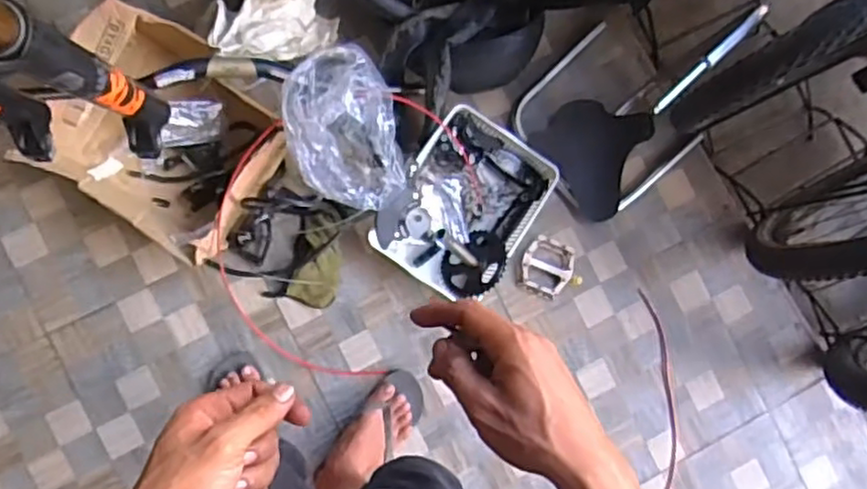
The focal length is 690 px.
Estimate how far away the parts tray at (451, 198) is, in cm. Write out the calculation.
Opposite edges: (511, 132), (417, 280)
Actual size: about 34.3 cm
Apparent size = sqrt((511 - 417)^2 + (280 - 132)^2) = 175 px
Distance = focal length * actual size / apparent size = 690 * 34.3 / 175 = 135.2 cm
